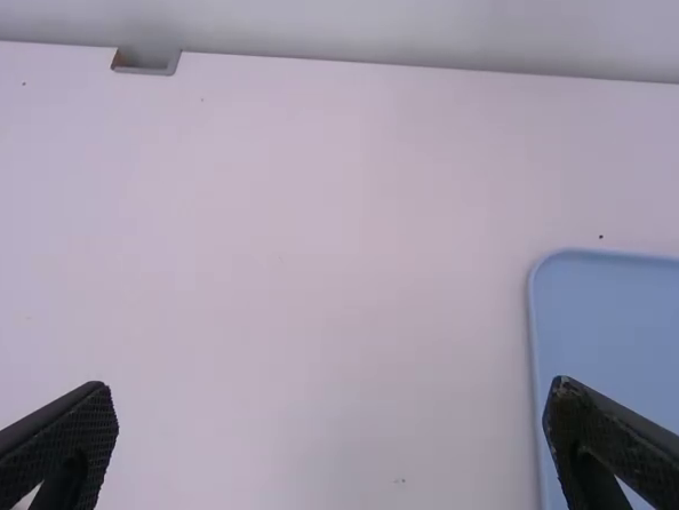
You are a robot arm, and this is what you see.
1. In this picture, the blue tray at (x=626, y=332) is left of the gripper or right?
Right.
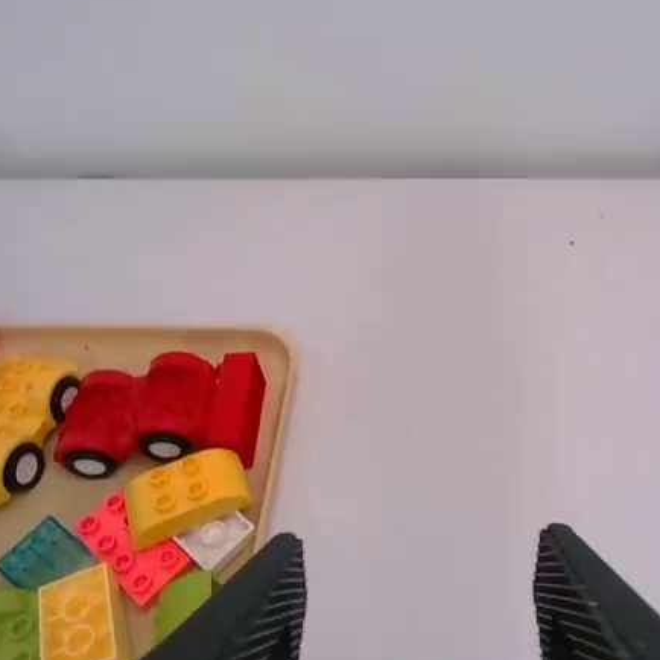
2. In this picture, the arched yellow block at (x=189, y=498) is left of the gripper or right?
Left.
